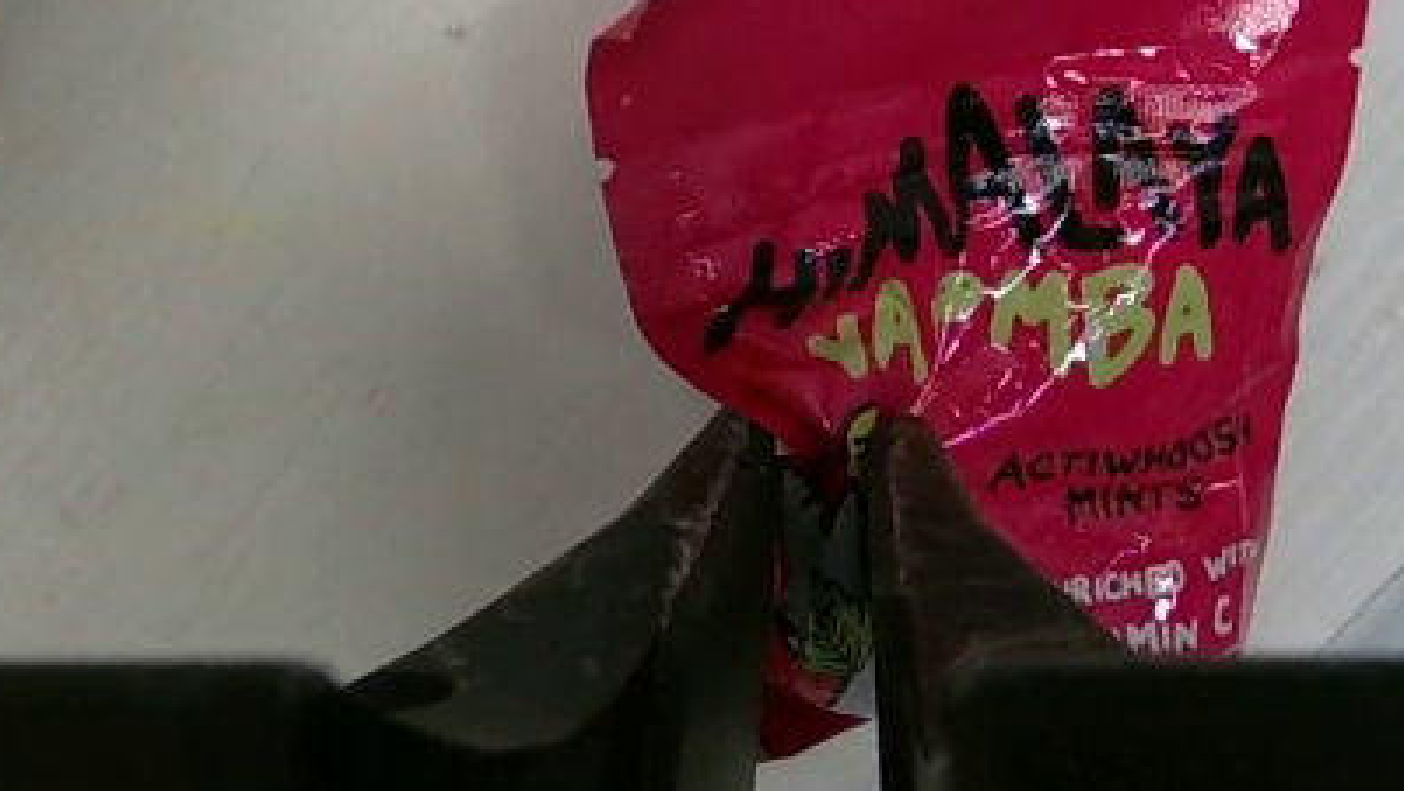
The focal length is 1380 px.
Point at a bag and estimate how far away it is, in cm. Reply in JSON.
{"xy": [989, 173], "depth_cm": 13.3}
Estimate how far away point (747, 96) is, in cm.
12.9
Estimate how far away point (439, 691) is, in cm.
7.4
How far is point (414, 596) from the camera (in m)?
0.159
